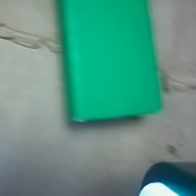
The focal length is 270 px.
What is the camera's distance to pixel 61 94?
95 millimetres

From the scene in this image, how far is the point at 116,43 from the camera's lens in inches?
3.39

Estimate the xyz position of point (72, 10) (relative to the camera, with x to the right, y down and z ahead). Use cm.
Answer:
(-0.8, -2.7, 8.3)

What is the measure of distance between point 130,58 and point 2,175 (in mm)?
57

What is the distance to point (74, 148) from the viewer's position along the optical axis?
0.09 meters

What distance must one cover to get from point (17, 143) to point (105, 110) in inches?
1.25

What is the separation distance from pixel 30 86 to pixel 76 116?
0.072 feet

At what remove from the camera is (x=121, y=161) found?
0.325 ft

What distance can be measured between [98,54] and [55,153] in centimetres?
3.7

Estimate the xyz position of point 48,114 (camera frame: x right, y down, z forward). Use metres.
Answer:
(-0.017, 0.006, 0.093)

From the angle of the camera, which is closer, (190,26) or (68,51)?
(68,51)

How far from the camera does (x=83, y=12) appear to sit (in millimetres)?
84

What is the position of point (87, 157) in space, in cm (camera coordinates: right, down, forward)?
(-0.3, 2.1, 9.5)

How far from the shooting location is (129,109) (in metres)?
0.09

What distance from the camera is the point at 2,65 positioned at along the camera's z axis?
8.9 centimetres

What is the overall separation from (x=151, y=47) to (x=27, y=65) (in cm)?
4.1

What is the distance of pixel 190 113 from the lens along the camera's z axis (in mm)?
109

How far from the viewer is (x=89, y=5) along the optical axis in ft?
0.28

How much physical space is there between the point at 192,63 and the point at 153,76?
3.0 centimetres
